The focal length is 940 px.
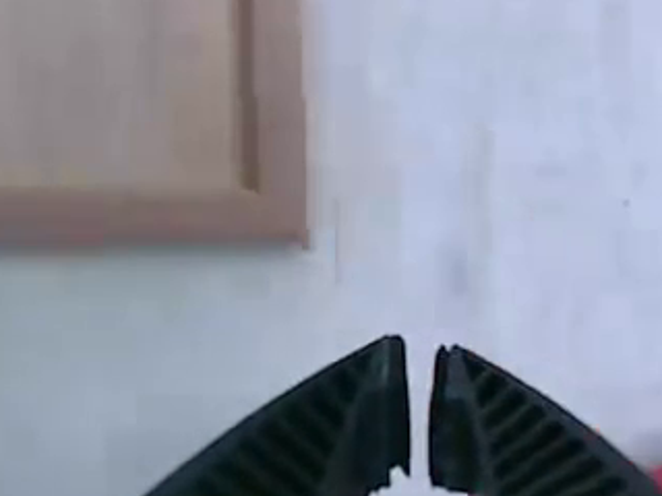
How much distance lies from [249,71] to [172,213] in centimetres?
3.1

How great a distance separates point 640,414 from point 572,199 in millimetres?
43

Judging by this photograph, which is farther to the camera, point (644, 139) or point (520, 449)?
point (644, 139)

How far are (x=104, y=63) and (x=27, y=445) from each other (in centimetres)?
7.7

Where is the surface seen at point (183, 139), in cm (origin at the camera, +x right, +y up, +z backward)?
(-2.9, 2.1, -18.6)

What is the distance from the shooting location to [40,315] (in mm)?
192

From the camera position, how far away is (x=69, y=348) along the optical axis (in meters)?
0.19

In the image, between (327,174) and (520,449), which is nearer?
(520,449)

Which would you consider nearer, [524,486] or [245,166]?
[524,486]

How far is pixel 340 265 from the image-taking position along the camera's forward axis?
0.602 ft

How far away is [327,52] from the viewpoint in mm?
181

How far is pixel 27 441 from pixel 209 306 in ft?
0.15

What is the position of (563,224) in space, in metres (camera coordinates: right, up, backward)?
(0.045, 0.005, -0.177)

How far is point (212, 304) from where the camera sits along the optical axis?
0.614ft

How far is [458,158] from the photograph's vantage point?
0.588 feet

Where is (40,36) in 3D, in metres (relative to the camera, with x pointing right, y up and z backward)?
(-0.056, 0.041, -0.186)

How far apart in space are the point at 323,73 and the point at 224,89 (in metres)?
0.02

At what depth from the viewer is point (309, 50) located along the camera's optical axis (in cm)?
18.2

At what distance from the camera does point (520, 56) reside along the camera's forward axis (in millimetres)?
176

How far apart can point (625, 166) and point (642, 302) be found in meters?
0.03

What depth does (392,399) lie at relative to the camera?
121mm
